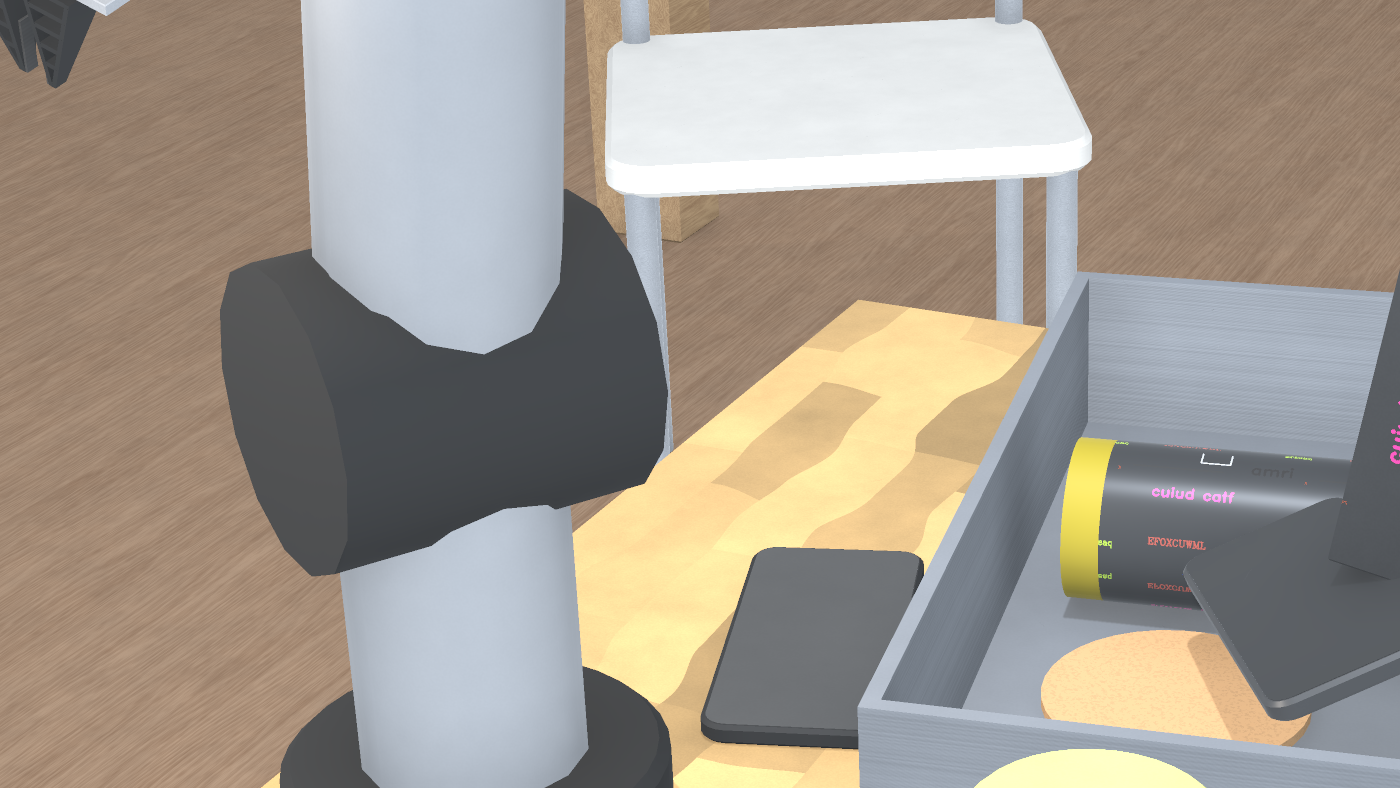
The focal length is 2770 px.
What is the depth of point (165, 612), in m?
2.718
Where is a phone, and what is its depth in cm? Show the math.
Position in the image: (1299, 613)
Edges: (1226, 647), (1382, 578)
Size in pixels = √((1382 − 1226)² + (647 − 578)²) = 171 px
Actual size ≈ 6.0 cm
Distance from the camera = focal length × actual size / size in pixels = 2770 × 6.0 / 171 = 97.2 cm
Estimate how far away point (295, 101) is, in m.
4.227
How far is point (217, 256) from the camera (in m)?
3.625
